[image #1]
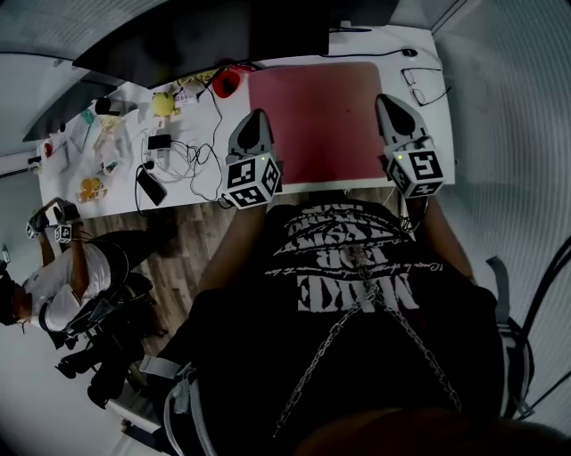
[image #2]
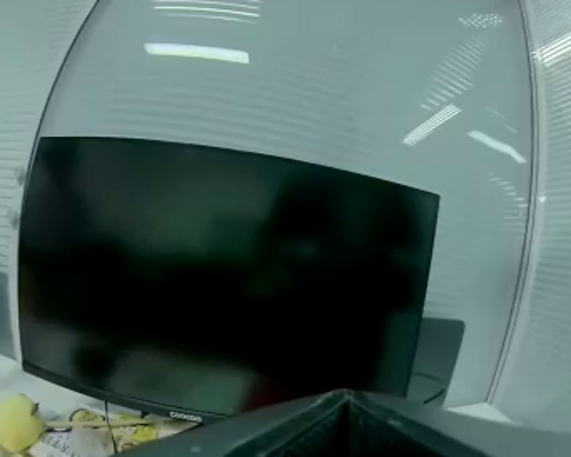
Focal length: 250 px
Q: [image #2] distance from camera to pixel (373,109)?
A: It's about 507 mm away.
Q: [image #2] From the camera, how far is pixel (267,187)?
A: About 316 mm.
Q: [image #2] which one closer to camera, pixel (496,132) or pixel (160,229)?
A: pixel (160,229)
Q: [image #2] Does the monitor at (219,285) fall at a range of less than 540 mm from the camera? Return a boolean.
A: true
